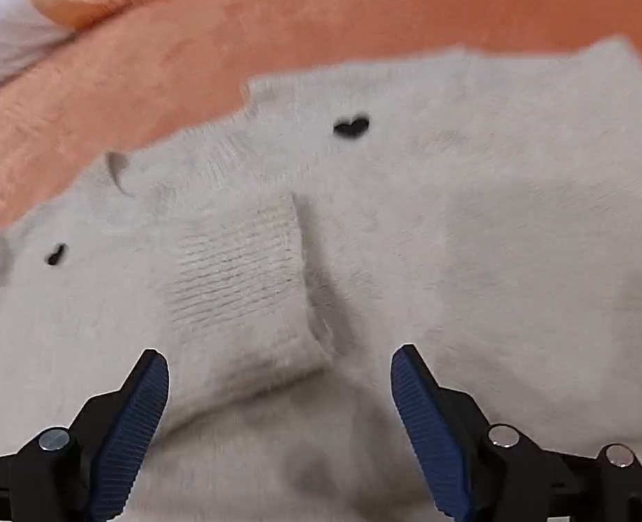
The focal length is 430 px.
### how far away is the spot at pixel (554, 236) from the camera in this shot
About 15.5 centimetres.

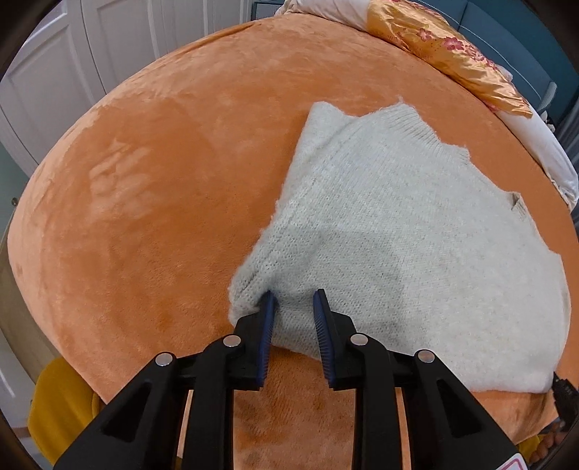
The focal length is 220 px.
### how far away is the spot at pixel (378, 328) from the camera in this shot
About 11.5 centimetres.

